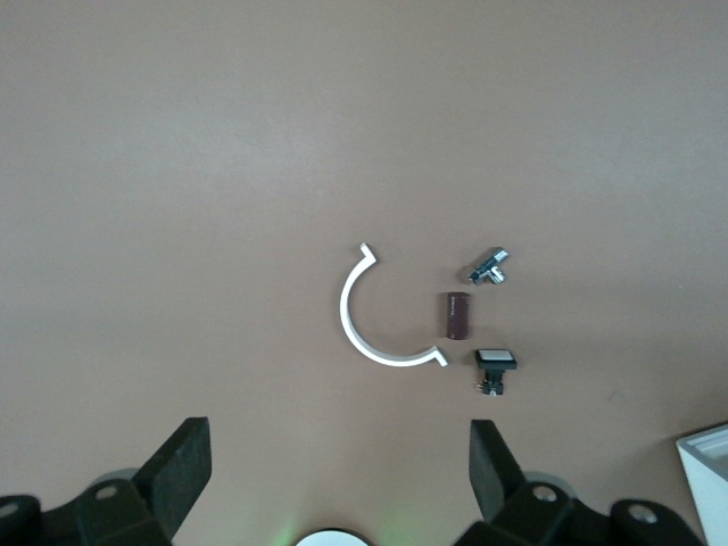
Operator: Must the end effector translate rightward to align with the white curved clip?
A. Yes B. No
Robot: A. Yes
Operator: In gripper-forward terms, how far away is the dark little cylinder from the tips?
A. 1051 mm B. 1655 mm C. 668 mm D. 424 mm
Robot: D. 424 mm
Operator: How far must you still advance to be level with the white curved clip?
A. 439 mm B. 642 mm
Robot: A. 439 mm
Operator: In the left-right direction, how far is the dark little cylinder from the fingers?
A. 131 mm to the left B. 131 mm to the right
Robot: B. 131 mm to the right
